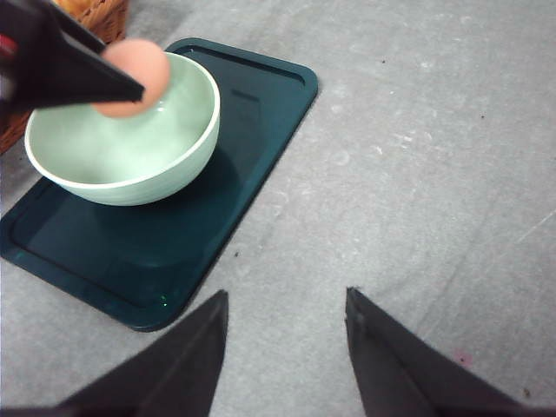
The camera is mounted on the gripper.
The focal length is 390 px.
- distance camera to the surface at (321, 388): 23.3 cm
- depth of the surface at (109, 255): 28.1 cm
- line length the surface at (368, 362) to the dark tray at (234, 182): 22.8 cm
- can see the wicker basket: 1
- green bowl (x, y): (122, 148)
